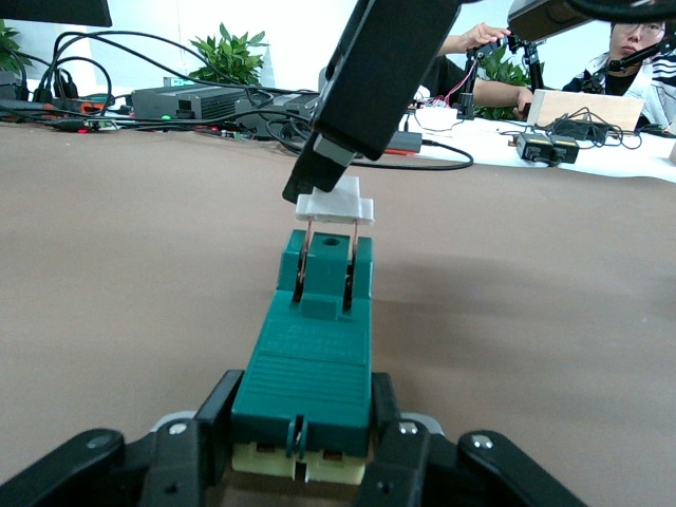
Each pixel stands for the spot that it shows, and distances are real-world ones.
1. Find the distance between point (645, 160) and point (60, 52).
about 107.2 centimetres
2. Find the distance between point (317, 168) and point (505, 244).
about 20.5 centimetres
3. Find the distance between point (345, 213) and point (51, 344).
about 14.9 centimetres
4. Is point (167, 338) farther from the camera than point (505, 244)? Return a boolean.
false
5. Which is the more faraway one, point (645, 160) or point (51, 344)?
point (645, 160)
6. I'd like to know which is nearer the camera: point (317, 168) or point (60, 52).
point (317, 168)
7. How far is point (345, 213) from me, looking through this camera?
about 19.4 centimetres
